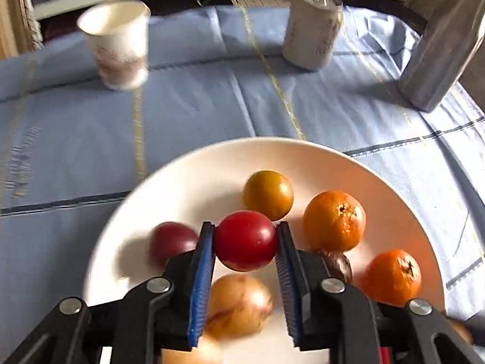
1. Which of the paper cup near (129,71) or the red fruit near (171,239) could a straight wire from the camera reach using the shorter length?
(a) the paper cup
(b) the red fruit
(b) the red fruit
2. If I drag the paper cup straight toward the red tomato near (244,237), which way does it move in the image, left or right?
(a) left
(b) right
(b) right
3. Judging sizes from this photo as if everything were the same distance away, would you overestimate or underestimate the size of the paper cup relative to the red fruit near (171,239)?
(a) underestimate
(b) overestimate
(a) underestimate
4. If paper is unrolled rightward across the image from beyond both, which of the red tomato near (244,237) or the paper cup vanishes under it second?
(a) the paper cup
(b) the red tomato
(b) the red tomato
